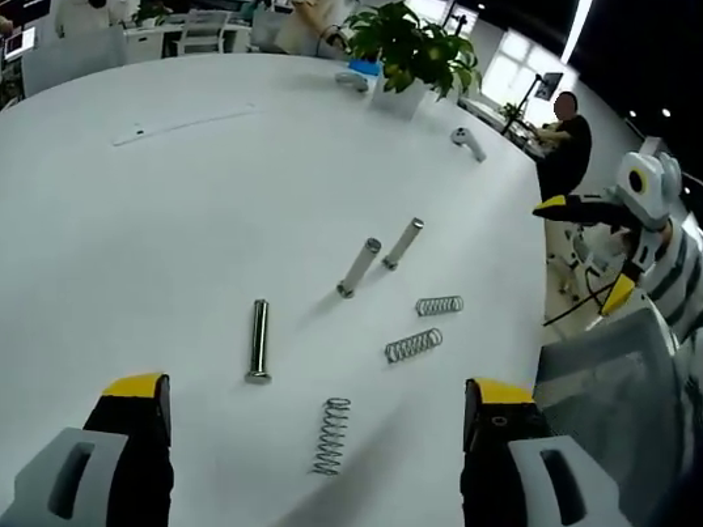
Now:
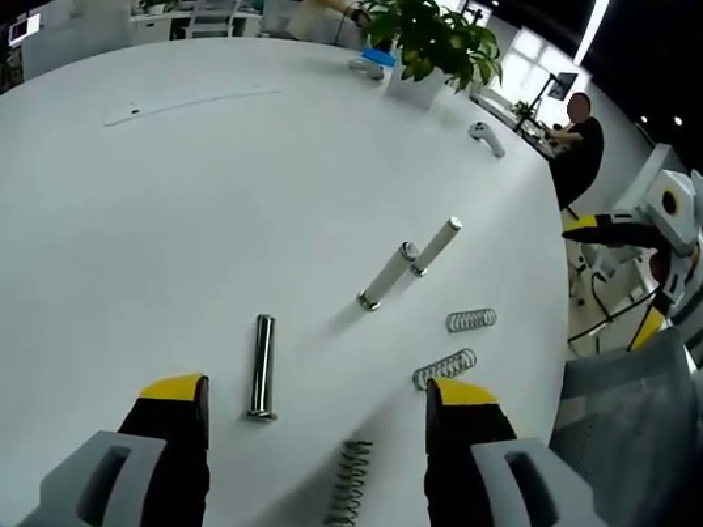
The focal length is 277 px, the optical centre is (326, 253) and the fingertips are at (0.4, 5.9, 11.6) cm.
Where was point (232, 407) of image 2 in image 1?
[232, 374]
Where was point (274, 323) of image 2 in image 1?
[268, 307]
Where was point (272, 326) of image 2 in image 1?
[267, 309]
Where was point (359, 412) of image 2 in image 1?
[337, 379]
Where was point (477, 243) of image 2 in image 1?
[450, 241]
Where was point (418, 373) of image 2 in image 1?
[389, 347]
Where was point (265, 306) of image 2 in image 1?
[260, 295]
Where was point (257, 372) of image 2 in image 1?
[255, 345]
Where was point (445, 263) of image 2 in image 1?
[418, 258]
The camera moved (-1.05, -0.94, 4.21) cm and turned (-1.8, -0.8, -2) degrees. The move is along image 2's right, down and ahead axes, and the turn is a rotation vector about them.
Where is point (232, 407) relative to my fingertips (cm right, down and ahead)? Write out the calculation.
Same point in image 1: (232, 374)
Lens distortion: too large to triangulate
Estimated depth ≈ 12.3 cm
Right of the camera ≈ -4.9 cm
Down from the camera ≈ 8.0 cm
From the fingertips = (right, down, depth) - fingertips = (-4.9, 8.0, 12.3) - (0.4, 5.9, 11.6) = (-5.3, 2.1, 0.7) cm
Would the fingertips close on that exact spot? no
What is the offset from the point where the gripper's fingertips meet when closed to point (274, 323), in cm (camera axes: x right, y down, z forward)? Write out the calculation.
Same point in image 1: (268, 307)
Lens distortion: small
Corrected for the turn = (268, 307) rotated by (1.8, 0.8, 2) degrees = (271, 296)
Parallax in y = 296 - 323 = -27 px
Pixels from centre = 296 - 253 = 43 px
Depth = (focal length * move down - pixels from centre * move ahead) / parallax = (277 * (-0.94) - 43 * 4.21) / (-27) = (-260.38 - 181.03) / (-27) = -441.41 / (-27) = 16.3 cm
Right of the camera ≈ -3.1 cm
Down from the camera ≈ 4.3 cm
From the fingertips = (right, down, depth) - fingertips = (-3.1, 4.3, 16.3) - (0.4, 5.9, 11.6) = (-3.5, -1.6, 4.7) cm
Would the fingertips close on that exact spot? no
